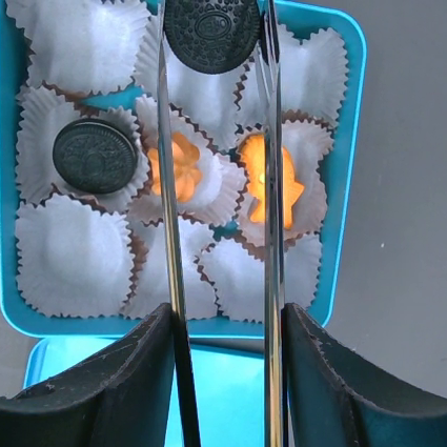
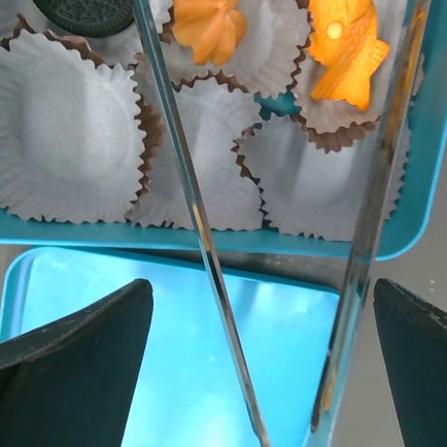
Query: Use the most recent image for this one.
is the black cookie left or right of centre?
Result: Left
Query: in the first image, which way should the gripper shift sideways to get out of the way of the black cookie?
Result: Right
